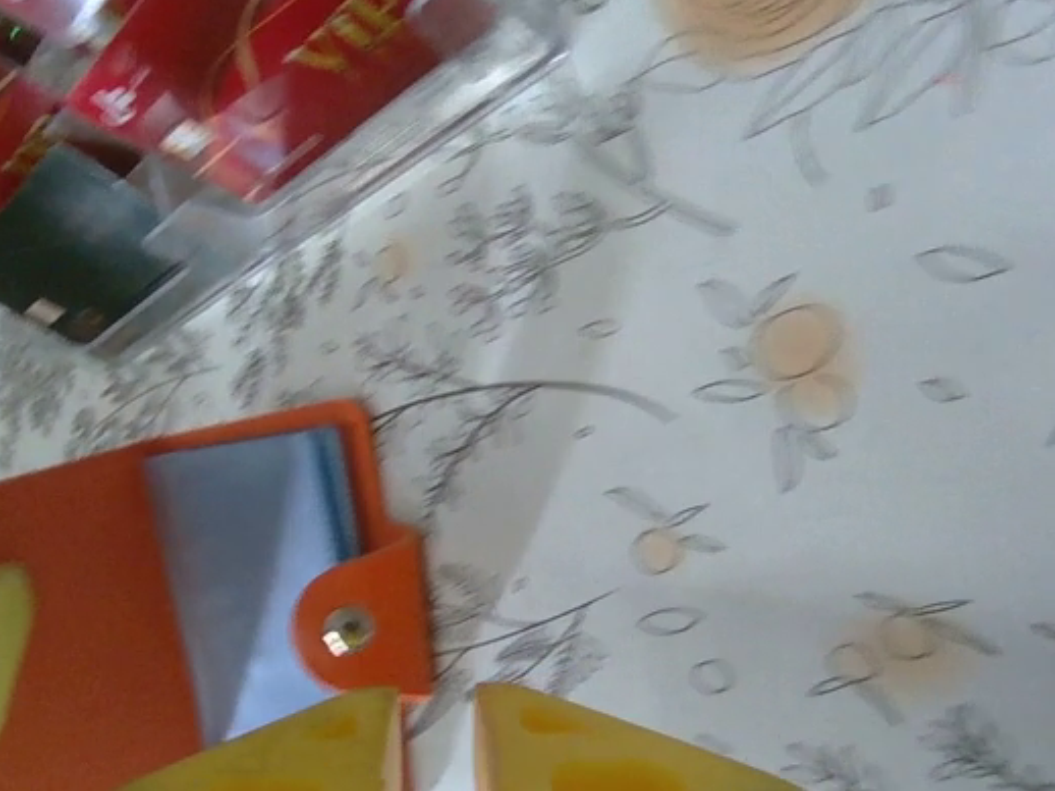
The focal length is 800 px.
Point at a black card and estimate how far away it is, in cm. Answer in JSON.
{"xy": [62, 257], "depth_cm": 22.6}
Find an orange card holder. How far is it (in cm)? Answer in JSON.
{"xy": [102, 706], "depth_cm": 19.3}
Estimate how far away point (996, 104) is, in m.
0.107
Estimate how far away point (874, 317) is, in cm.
11.7
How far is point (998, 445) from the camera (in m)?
0.107
